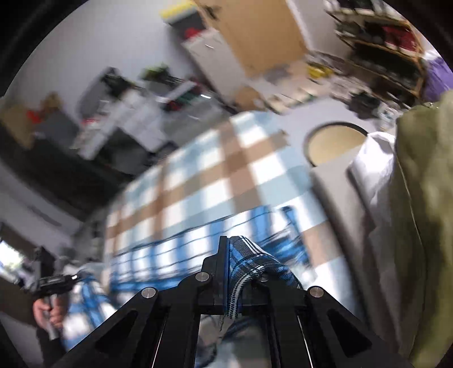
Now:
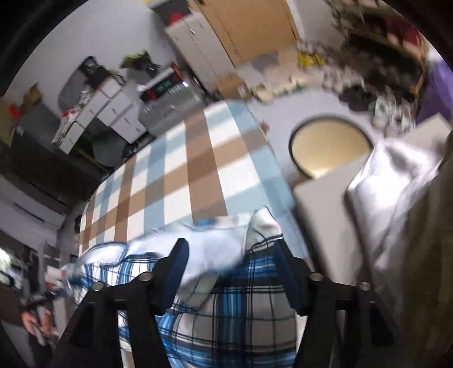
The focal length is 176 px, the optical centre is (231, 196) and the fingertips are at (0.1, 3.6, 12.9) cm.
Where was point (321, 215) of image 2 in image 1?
[332, 184]
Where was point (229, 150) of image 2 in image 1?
[257, 149]
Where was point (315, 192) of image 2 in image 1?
[326, 170]
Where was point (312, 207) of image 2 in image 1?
[325, 179]
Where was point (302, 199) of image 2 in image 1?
[319, 176]
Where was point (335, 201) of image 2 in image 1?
[341, 175]
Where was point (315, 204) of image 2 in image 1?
[327, 177]
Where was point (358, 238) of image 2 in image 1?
[358, 195]
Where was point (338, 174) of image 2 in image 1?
[342, 158]
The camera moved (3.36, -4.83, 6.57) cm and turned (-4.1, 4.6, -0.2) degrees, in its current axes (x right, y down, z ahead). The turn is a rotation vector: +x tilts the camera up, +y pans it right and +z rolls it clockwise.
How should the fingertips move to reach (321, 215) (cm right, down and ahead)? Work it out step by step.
Match in image 1: (332, 184)
Lens distortion: too large to triangulate
Depth ≈ 15.2 cm
Right of the camera ≈ 8.7 cm
Down from the camera ≈ 1.9 cm
Offset = (right, down, depth) - fingertips = (8.7, 1.9, 15.2) - (0.1, 3.6, 12.9) = (8.6, -1.7, 2.3) cm
Between the fingers? no
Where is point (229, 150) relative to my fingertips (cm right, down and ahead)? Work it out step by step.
Match in image 1: (257, 149)
Lens distortion: too large to triangulate
Depth ≈ 30.8 cm
Right of the camera ≈ -0.3 cm
Down from the camera ≈ -8.3 cm
Offset = (right, down, depth) - fingertips = (-0.3, -8.3, 30.8) - (0.1, 3.6, 12.9) = (-0.4, -11.9, 17.9) cm
Between the fingers? no
